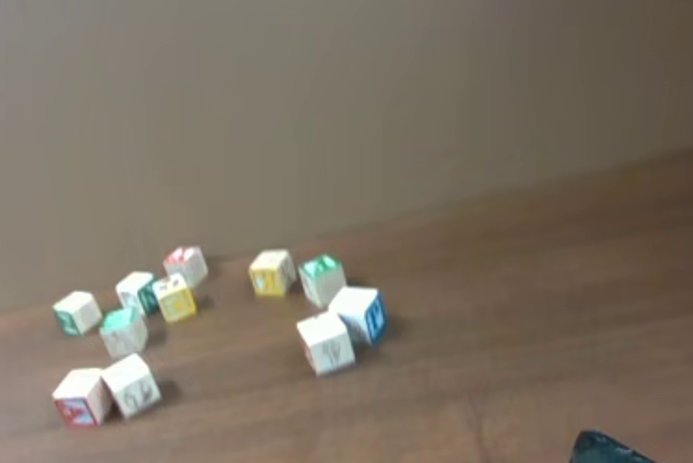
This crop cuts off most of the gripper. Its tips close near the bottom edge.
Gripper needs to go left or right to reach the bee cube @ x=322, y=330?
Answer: right
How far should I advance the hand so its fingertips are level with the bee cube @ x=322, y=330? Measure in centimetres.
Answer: around 29.4 centimetres
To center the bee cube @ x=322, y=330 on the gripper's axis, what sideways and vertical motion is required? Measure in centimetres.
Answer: 3.1 centimetres right, 16.8 centimetres down
